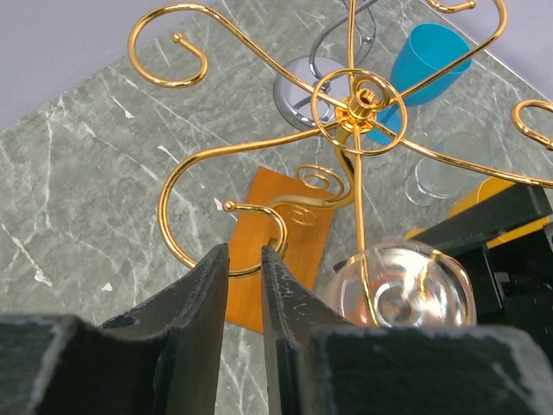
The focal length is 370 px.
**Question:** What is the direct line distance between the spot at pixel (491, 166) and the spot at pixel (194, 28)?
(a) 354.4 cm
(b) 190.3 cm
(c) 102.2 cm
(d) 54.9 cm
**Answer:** d

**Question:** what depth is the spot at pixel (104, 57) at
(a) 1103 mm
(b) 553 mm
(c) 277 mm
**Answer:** b

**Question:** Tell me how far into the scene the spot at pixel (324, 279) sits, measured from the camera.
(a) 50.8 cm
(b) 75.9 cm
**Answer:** a

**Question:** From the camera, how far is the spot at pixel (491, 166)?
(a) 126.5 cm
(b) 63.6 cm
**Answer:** b

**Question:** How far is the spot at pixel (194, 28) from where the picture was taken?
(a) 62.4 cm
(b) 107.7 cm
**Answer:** a

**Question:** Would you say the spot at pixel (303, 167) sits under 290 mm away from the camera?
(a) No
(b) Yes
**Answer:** a

